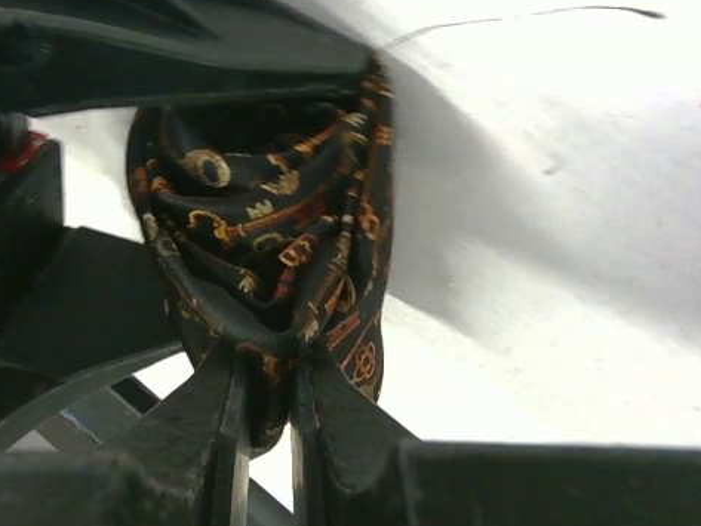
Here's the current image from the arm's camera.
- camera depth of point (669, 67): 13 centimeters
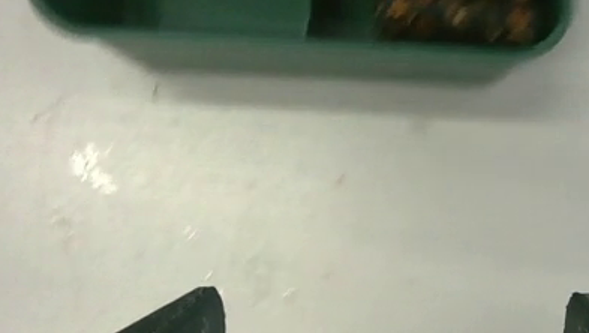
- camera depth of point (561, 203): 35 centimeters
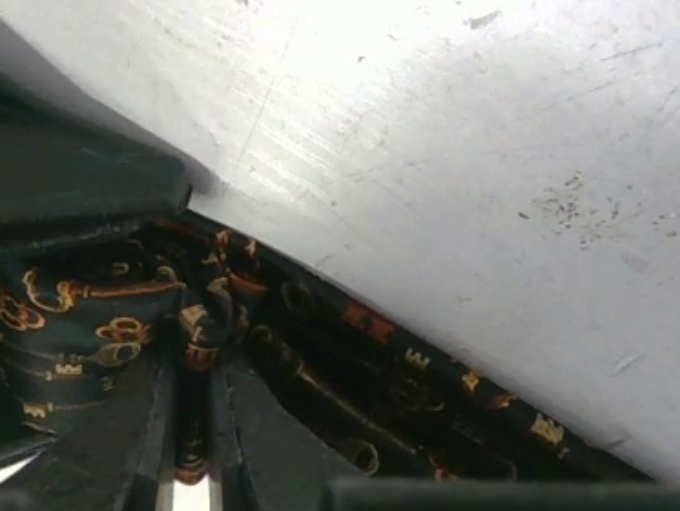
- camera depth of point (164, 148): 14 centimeters
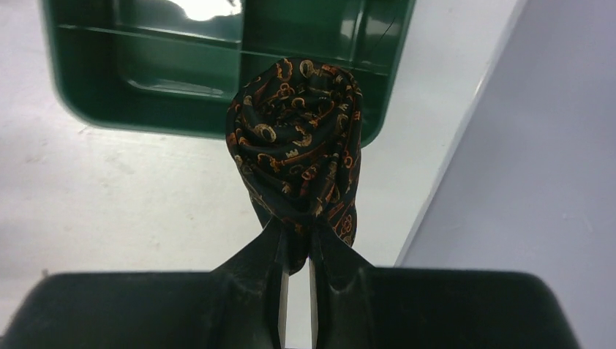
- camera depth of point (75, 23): 23 centimeters
